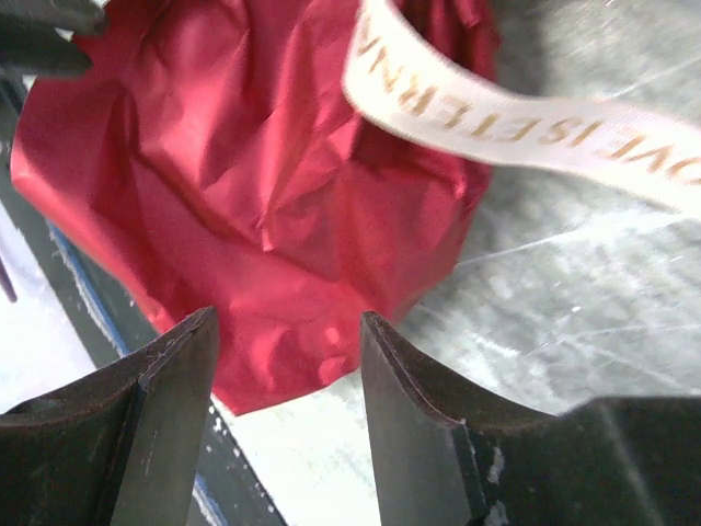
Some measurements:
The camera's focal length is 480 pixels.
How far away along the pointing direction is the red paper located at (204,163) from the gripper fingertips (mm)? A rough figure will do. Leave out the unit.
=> 45
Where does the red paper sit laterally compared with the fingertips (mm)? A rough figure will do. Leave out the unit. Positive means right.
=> -28
